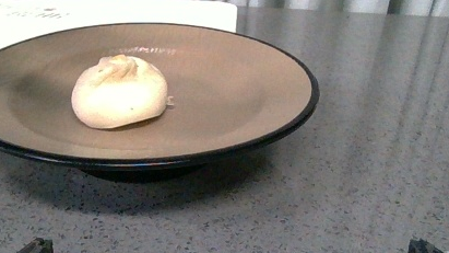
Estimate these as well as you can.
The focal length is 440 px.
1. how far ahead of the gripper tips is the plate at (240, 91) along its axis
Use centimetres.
The plate at (240, 91) is 20.6 cm ahead.
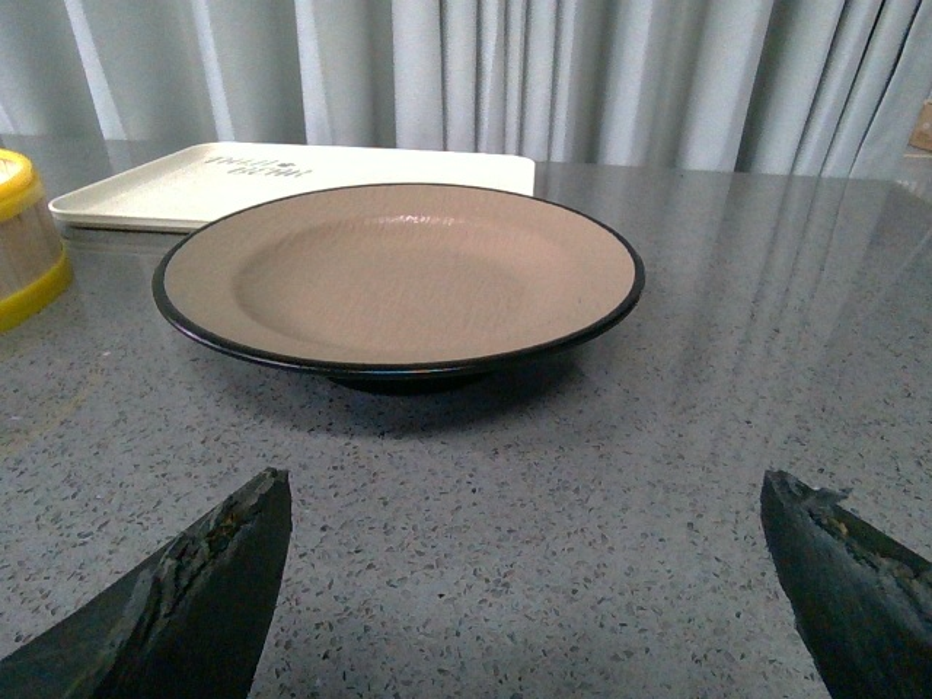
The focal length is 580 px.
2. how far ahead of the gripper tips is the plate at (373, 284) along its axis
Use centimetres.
The plate at (373, 284) is 21.4 cm ahead.
